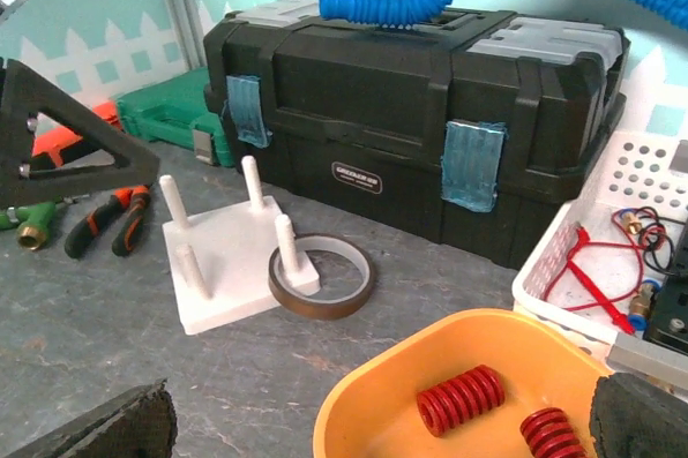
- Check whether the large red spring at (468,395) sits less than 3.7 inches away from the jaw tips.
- Nope
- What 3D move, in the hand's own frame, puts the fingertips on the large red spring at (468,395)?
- Right 2.4 inches / down 5.4 inches / forward 5.6 inches
